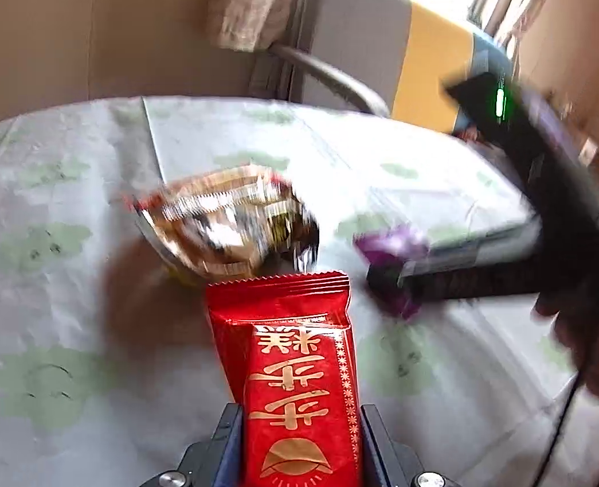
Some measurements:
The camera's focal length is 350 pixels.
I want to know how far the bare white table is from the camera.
I can't find the bare white table in this picture.
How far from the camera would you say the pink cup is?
The camera can't see the pink cup from here.
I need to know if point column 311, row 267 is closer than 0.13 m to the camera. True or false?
False.
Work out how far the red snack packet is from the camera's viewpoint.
0.100 m.
